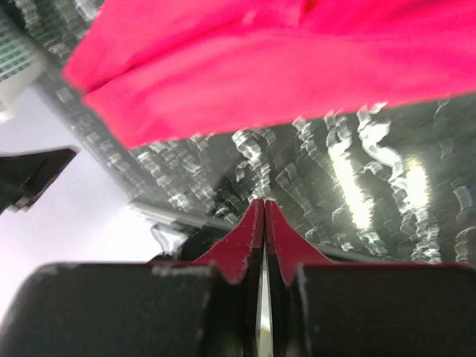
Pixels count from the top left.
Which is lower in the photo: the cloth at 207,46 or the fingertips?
The fingertips
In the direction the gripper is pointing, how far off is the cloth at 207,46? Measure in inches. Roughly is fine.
7 in
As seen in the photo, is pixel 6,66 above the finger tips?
Yes
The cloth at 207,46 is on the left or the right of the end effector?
Left
